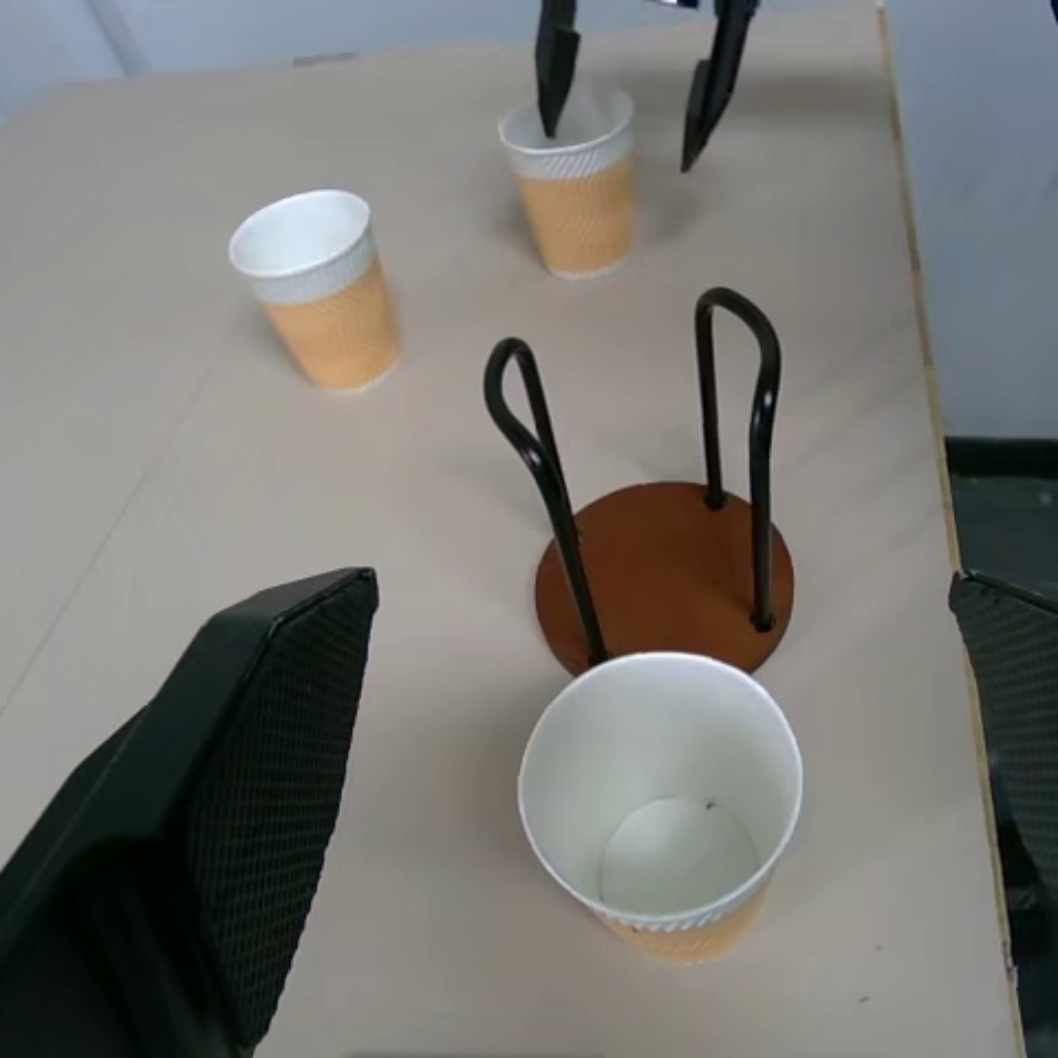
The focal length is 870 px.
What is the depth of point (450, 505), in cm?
41.1
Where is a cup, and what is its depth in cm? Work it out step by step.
Pixel: (322, 225)
Edges: (291, 198), (336, 389)
Size in the image = √((336 - 291)² + (389 - 198)²) = 196 px
Actual size ≈ 9.9 cm
Distance = focal length × actual size / size in the image = 870 × 9.9 / 196 = 43.9 cm
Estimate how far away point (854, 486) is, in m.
0.378
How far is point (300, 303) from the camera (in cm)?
41.9
